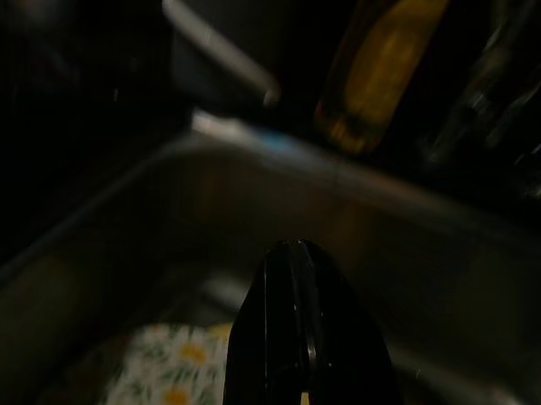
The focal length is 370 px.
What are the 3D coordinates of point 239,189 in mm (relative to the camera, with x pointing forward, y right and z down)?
(367, -31, -13)

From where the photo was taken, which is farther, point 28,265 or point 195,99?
point 195,99

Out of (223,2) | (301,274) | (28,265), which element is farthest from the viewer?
(223,2)

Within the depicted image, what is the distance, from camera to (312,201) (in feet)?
1.157

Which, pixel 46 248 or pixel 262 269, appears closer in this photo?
pixel 262 269

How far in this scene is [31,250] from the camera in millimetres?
220

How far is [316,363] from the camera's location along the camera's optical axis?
67 mm

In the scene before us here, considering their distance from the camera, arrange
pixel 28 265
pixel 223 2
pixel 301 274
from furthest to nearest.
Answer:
1. pixel 223 2
2. pixel 28 265
3. pixel 301 274

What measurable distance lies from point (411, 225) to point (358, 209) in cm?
5.0

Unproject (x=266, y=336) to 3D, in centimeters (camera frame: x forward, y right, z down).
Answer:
(7.1, -0.1, 2.6)

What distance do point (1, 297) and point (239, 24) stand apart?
26.5 cm

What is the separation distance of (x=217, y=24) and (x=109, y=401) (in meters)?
0.312

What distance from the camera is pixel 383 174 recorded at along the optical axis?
35.6 cm

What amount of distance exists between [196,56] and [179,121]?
6.2 centimetres

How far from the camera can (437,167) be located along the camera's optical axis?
373 millimetres

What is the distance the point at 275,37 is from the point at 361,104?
0.102 meters

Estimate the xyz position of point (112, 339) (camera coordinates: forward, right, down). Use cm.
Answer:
(32.1, -13.9, 12.0)

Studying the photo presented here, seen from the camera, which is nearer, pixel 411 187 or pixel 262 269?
pixel 262 269

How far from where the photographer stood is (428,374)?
399 mm

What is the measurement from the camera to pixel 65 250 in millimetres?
252

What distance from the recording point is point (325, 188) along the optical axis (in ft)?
1.141

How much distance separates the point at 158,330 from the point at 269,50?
27.7 centimetres

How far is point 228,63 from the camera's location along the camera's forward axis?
32.9 cm
